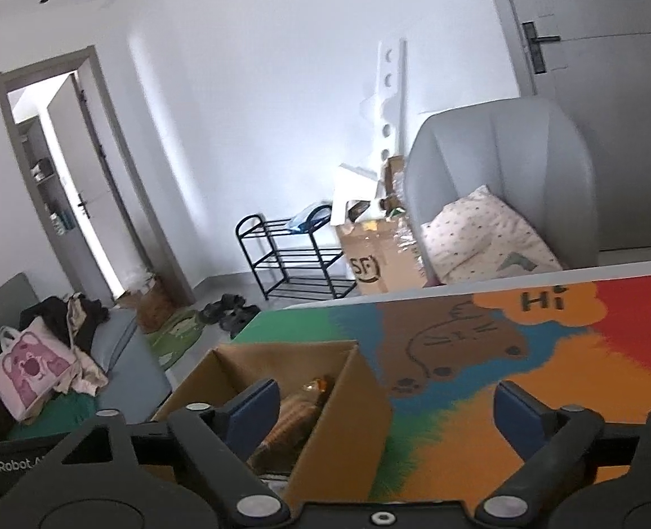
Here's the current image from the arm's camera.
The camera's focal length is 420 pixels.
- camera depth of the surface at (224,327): 2.340 metres
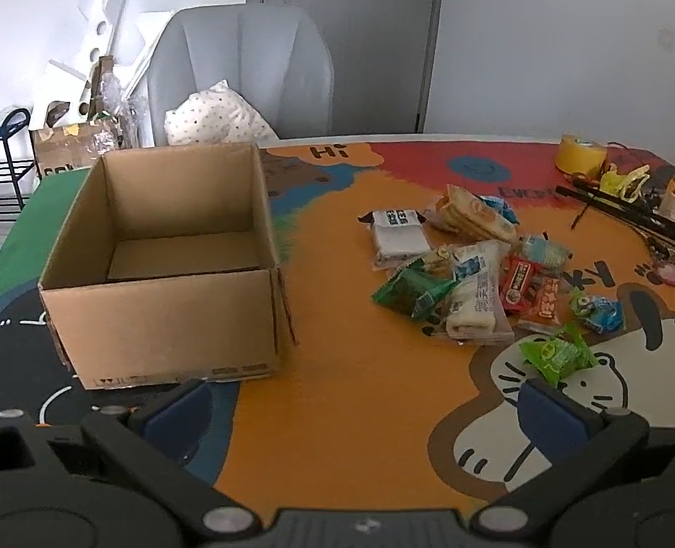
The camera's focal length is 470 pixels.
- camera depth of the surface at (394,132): 2.262 metres
